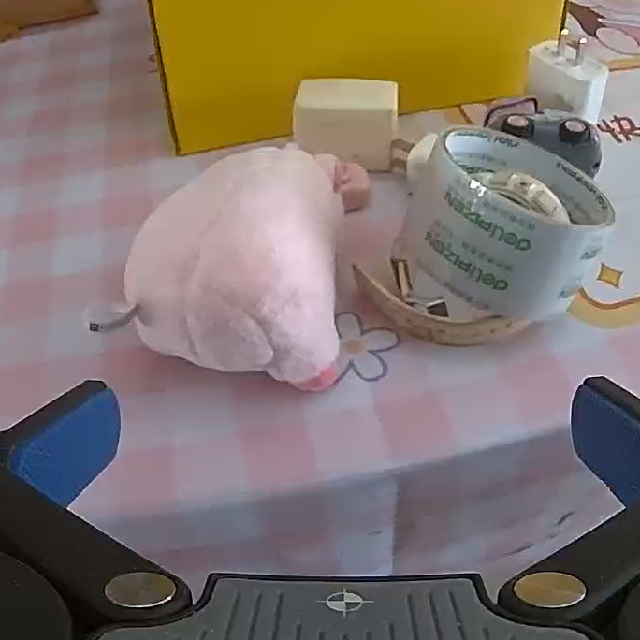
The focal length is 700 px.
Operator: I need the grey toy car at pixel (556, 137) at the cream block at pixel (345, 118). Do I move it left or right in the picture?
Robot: left
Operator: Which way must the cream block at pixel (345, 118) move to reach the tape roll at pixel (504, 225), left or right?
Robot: right
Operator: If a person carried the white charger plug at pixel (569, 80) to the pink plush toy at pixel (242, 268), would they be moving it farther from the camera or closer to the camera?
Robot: closer
